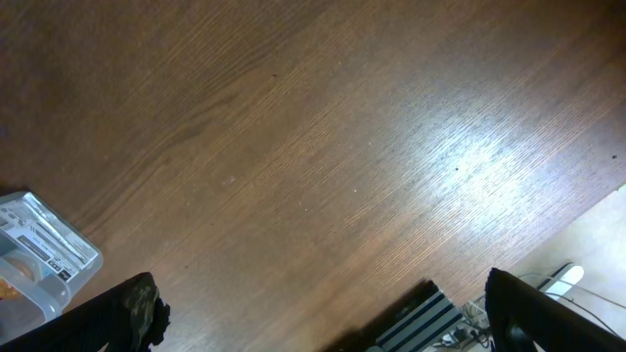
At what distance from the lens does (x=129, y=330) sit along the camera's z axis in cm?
7.7

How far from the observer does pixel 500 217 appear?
0.380m

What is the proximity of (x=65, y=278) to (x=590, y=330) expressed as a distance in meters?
0.366

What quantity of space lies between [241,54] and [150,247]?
236 mm

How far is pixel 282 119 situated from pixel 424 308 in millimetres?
287

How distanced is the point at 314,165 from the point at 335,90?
0.270ft

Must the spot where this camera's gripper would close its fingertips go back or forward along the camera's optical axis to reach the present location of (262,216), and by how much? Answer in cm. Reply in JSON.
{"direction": "forward", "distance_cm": 26.3}

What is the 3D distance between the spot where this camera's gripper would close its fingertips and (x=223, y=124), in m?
0.264

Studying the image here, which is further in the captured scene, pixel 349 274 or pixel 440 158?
pixel 349 274

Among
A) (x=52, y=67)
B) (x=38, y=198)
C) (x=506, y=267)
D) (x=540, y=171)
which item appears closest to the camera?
(x=52, y=67)

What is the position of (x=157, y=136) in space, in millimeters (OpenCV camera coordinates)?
(-157, -40, 326)

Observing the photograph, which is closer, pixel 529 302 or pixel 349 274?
pixel 529 302

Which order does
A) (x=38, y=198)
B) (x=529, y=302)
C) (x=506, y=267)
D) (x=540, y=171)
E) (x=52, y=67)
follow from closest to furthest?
(x=529, y=302) → (x=52, y=67) → (x=38, y=198) → (x=540, y=171) → (x=506, y=267)

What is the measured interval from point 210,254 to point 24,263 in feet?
0.532

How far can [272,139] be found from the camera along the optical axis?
336mm

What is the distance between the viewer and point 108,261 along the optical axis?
35.8 centimetres

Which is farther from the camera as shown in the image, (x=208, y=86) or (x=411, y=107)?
(x=411, y=107)

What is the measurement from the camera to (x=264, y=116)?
1.081 feet

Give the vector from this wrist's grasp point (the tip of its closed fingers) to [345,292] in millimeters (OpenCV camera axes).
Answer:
(44, 112, 298)

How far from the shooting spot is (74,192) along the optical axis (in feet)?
1.096

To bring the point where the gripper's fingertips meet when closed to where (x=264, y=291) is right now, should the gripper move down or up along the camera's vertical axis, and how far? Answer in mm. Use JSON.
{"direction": "down", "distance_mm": 107}

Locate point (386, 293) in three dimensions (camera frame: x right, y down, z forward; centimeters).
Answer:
(9.6, 15.0, 39.8)

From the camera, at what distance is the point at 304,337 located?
0.406 metres

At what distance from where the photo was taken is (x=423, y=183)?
0.362 m

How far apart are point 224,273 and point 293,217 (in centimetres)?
10.7

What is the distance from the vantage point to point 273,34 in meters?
0.309

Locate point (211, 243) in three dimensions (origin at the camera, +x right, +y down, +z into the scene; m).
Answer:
(-0.112, 0.079, 0.362)
